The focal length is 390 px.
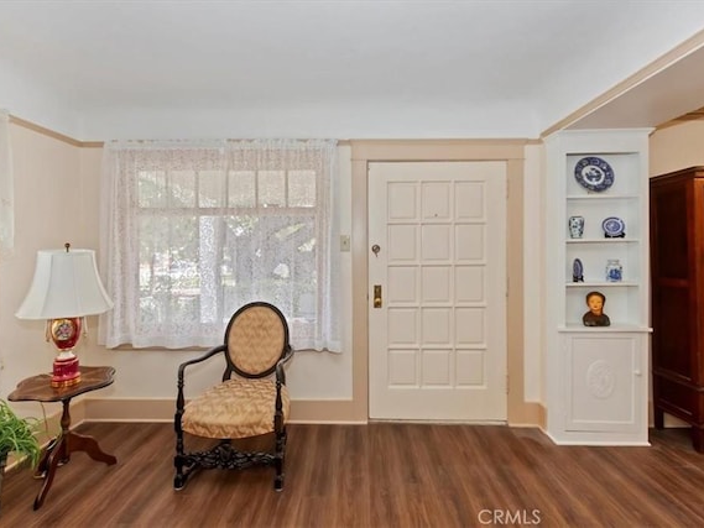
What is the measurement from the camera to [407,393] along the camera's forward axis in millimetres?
3213

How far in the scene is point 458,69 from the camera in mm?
2544

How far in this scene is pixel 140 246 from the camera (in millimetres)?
3149

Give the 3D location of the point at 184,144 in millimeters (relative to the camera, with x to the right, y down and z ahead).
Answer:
(-1336, -961, 3135)

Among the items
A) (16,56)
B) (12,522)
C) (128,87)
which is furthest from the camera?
(128,87)

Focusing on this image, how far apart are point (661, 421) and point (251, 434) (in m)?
3.12

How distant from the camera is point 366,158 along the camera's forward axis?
3.17 m

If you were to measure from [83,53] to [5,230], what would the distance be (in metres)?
1.18

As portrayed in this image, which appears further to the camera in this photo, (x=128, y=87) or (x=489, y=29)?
(x=128, y=87)

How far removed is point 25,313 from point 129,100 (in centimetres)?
178

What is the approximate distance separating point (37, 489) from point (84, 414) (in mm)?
1001

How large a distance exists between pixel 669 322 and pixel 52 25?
4.39m

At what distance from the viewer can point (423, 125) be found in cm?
316

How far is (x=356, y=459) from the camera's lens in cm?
264

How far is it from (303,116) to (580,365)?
285cm

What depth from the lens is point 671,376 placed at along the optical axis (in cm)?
291

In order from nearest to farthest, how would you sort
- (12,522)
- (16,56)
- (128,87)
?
(12,522) < (16,56) < (128,87)

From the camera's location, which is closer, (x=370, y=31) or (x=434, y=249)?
(x=370, y=31)

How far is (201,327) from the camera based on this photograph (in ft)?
10.3

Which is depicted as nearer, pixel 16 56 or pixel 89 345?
pixel 16 56

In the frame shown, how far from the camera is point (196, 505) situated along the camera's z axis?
85.4 inches

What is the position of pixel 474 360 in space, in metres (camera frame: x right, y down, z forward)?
(1.00, 0.79, 3.21)

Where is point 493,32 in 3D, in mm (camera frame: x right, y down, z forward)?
(760, -1245, 2115)
